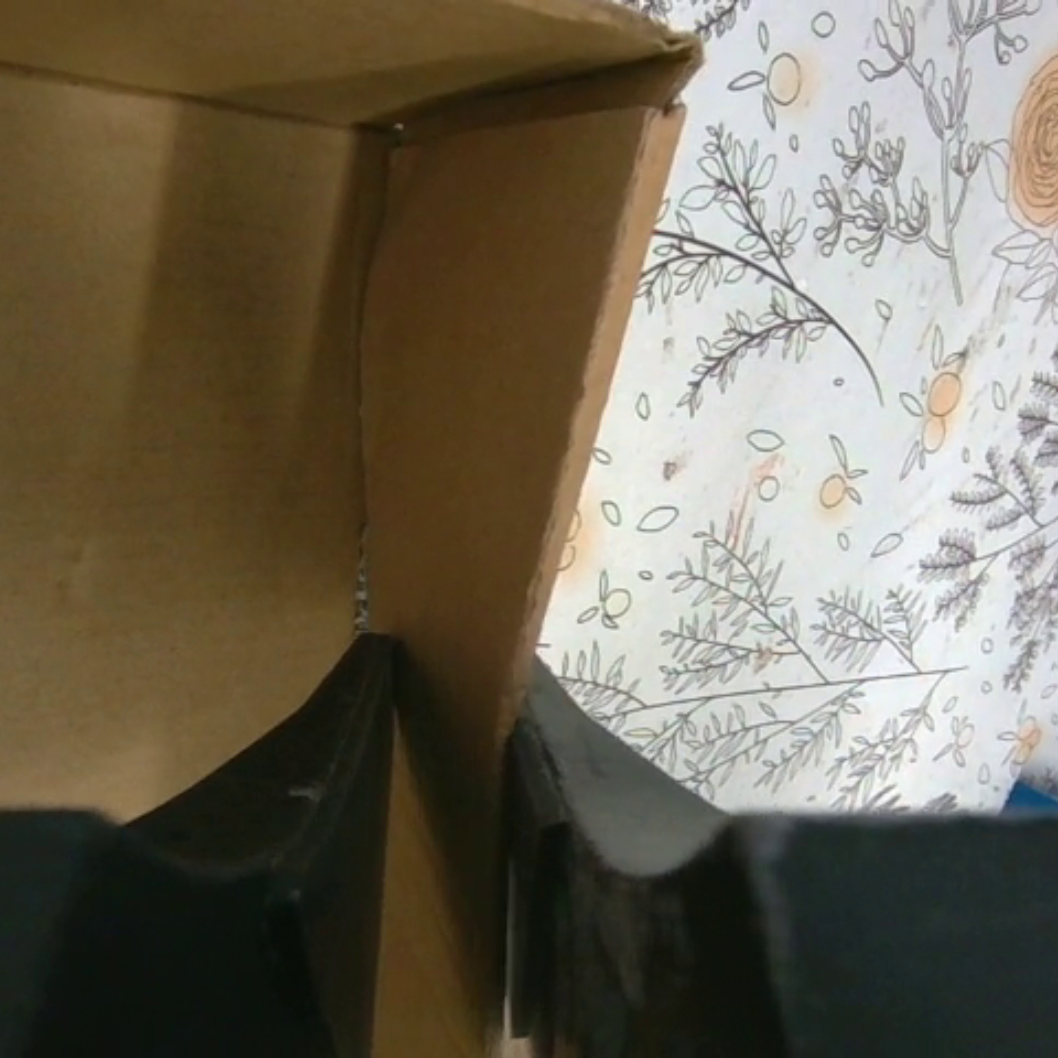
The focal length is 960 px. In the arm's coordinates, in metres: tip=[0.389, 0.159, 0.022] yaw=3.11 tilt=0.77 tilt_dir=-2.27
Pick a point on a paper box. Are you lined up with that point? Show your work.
Paper box: at (38, 307)
Going straight down, the gripper lands at: (373, 608)
Error right in the image ≈ -0.049 m
Error up in the image ≈ 0.053 m
Image right, in the arm's axes = (cos(yaw), sin(yaw)) = (cos(3.11), sin(3.11)) = (-1.000, 0.032)
Image up, in the arm's axes = (-sin(yaw), cos(yaw)) = (-0.032, -1.000)
Move = error right × image right + error up × image up = -0.049 × (-1.000, 0.032) + 0.053 × (-0.032, -1.000) = (0.047, -0.055) m
New position = tip + move = (0.389, 0.159) + (0.047, -0.055) = (0.436, 0.104) m
Distance to move = √(0.047² + (-0.055)²) = 0.072 m
Lined up (within 0.02 m)? 0.072 ≥ 0.02, so no
